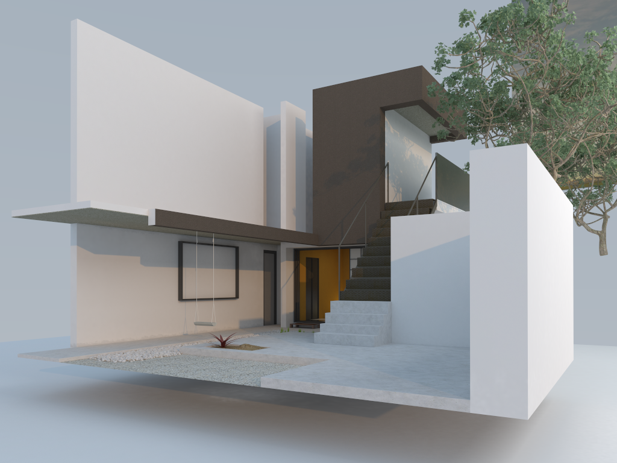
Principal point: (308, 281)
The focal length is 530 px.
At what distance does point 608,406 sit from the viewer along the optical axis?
7.80 metres

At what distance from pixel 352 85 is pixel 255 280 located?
17.5 feet

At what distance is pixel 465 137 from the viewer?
14.4 metres

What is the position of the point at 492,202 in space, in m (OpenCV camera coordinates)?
(1.62, -0.70, 4.69)

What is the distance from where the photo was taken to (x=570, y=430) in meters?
6.55

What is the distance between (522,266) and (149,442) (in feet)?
14.4

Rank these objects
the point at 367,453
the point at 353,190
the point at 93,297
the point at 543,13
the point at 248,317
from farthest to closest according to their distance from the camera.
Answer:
1. the point at 248,317
2. the point at 353,190
3. the point at 93,297
4. the point at 543,13
5. the point at 367,453

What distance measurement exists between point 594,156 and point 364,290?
8852 mm

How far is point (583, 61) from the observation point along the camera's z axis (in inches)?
353

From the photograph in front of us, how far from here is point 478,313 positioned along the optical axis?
4.74m

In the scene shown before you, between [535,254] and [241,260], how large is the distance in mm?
9257

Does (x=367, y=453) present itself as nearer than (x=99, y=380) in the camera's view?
Yes

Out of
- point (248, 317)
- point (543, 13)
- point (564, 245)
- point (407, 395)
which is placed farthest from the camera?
point (248, 317)

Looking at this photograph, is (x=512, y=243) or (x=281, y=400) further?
(x=281, y=400)

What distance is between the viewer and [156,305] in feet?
36.0

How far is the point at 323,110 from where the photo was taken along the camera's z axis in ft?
41.6

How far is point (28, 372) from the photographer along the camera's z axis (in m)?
10.8

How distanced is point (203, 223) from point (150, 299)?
2.46m

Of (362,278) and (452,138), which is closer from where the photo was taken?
(362,278)

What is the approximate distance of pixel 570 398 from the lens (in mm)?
8342

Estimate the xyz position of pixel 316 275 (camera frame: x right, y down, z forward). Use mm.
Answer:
(229, -169, 14950)

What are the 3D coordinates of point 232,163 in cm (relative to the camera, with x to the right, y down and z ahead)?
(-186, -292, 1307)

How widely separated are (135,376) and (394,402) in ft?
22.2
